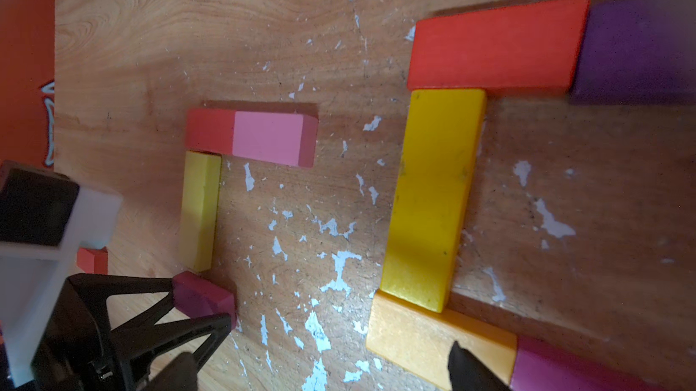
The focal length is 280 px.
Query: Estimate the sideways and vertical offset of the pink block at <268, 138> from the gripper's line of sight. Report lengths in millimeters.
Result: 36mm left and 42mm up in the gripper frame.
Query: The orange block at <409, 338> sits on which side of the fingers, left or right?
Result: My answer: right.
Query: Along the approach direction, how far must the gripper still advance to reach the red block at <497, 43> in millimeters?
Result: 62mm ahead.
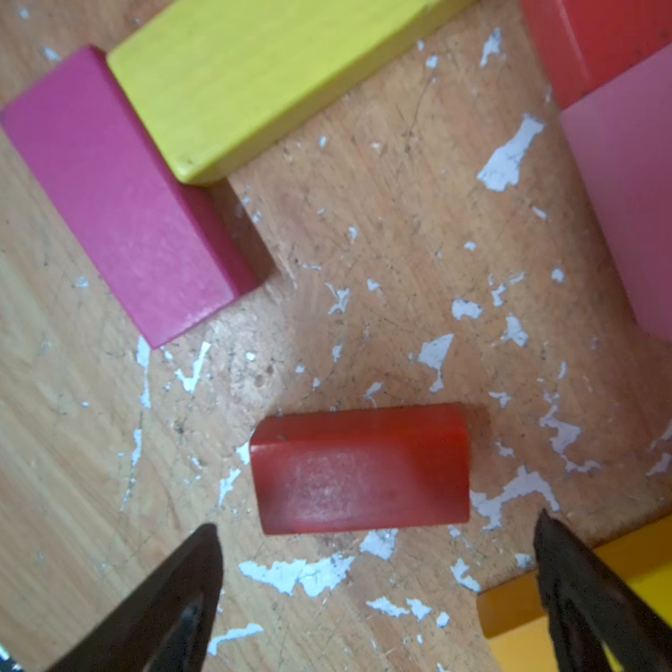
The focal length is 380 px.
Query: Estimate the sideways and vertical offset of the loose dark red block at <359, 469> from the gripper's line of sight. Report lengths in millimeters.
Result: 6mm left and 9mm up in the gripper frame.
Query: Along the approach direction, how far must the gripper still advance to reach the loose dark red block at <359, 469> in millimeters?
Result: 14mm ahead.
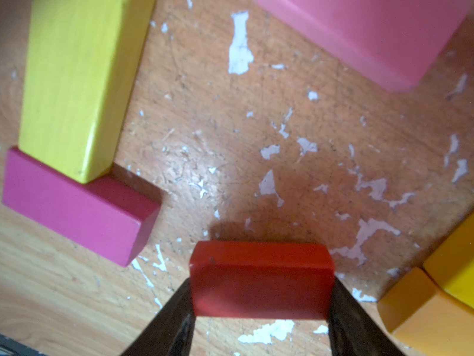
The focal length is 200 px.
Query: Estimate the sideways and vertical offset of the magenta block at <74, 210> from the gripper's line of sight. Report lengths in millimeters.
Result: 81mm left and 36mm up in the gripper frame.
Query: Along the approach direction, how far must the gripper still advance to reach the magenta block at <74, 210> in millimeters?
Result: 7mm ahead.
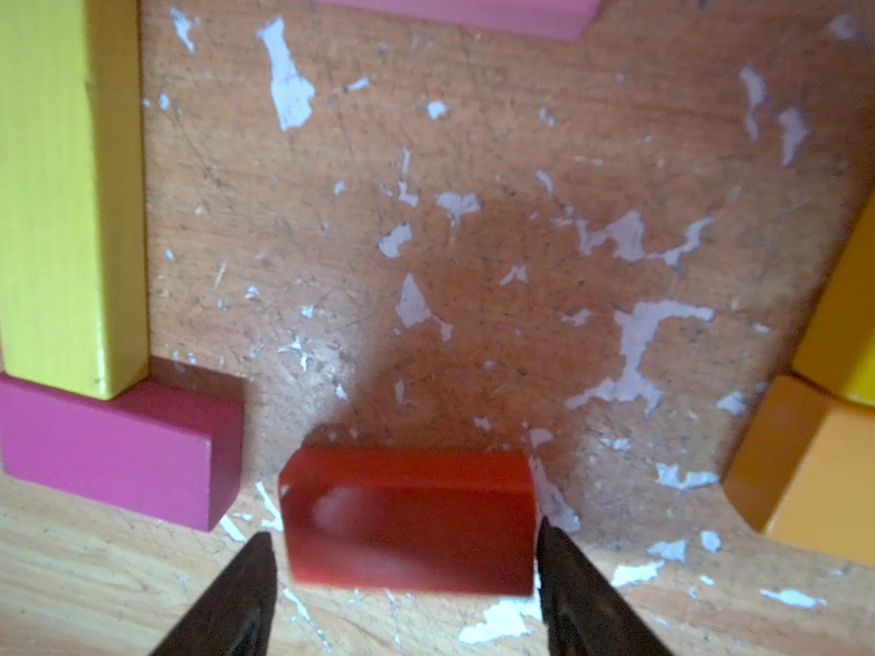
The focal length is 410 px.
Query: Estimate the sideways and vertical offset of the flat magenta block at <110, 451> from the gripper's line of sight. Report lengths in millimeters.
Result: 76mm left and 15mm up in the gripper frame.
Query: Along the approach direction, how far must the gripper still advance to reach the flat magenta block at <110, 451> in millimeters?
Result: 15mm ahead.
